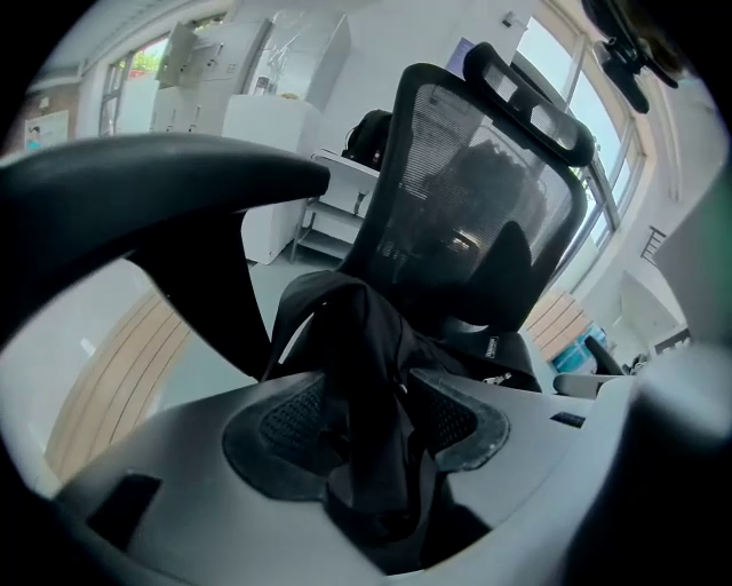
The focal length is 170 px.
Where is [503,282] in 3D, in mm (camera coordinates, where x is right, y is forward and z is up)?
(286, 311, 12)

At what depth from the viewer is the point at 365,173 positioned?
855mm

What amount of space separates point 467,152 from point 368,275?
0.966 ft

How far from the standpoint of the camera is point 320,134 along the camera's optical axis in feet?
2.850

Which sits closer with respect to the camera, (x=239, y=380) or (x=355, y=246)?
(x=355, y=246)

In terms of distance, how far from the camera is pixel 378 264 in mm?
314

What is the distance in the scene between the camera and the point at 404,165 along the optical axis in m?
0.251

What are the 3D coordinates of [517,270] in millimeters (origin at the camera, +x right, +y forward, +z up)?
(317, 301, 36)

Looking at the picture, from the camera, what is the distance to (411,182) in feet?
0.858

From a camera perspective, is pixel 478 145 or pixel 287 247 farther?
pixel 287 247

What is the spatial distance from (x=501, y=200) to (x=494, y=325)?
10.54 inches

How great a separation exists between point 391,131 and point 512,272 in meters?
0.362

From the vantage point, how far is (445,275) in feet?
1.048

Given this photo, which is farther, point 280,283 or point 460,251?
point 280,283

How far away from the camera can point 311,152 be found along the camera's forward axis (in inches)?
33.93

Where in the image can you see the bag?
[360,345]

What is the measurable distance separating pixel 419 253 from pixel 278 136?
3.080 feet

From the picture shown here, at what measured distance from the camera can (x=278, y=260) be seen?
3.763 feet
